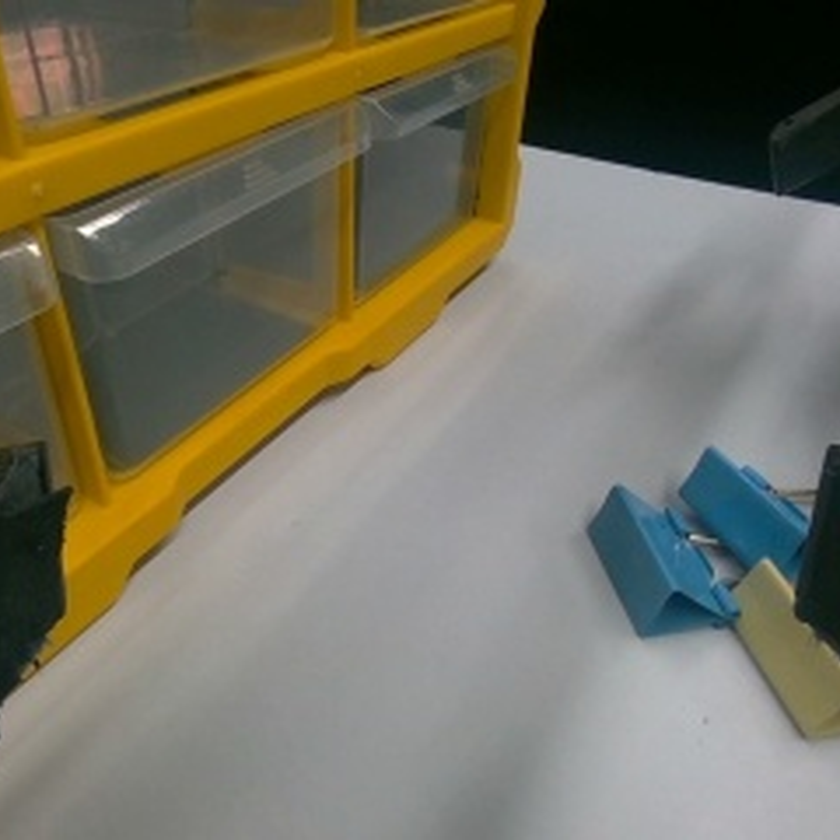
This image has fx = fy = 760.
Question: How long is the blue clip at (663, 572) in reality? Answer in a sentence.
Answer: The length of the blue clip at (663, 572) is about 4.2 cm.

